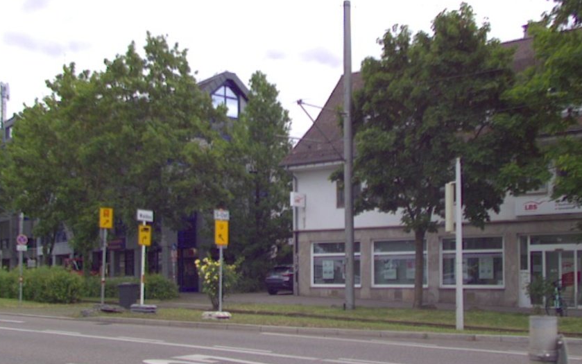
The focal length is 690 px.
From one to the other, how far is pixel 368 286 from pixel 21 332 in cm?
1757

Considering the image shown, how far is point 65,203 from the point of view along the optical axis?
137ft

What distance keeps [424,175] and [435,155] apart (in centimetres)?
102

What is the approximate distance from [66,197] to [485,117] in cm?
3009

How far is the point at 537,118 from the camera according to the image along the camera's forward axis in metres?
22.7

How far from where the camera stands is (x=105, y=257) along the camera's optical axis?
56.1m

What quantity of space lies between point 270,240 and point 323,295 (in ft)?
31.0

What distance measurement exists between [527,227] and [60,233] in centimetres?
3626

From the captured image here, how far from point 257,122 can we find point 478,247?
1541 centimetres

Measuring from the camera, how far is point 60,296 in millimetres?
29503

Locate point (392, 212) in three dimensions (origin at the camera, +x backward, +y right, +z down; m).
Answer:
(-26.67, 3.87, 1.15)

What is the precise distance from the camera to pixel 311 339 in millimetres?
15222

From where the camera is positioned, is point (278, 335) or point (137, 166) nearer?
point (278, 335)

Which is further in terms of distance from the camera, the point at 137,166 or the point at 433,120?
the point at 137,166

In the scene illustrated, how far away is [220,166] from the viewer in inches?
1427

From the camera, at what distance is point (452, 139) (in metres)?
21.1

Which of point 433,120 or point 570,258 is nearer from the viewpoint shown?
point 433,120

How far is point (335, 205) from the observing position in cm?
3289

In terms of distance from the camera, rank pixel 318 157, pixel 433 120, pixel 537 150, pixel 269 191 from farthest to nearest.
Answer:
1. pixel 269 191
2. pixel 318 157
3. pixel 537 150
4. pixel 433 120

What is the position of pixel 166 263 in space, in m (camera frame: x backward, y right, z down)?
(-43.10, -7.85, 4.95)

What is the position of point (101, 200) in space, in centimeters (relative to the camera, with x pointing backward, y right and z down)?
(-4274, -1179, 110)

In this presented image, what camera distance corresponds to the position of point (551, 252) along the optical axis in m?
27.3

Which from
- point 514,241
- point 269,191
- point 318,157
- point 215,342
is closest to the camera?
point 215,342
